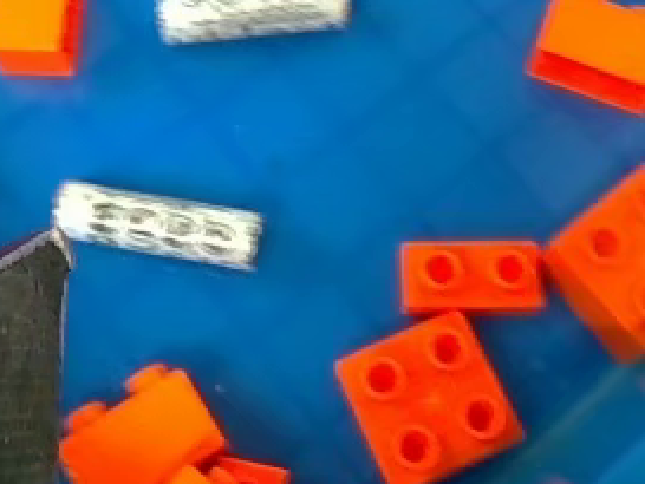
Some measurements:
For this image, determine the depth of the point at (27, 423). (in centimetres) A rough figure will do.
9 cm
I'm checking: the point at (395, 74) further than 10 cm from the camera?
yes
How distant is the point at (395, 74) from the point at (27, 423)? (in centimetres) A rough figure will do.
17 cm
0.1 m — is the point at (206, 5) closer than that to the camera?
no
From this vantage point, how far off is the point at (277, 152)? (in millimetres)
227 mm
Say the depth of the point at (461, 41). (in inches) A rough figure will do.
9 in
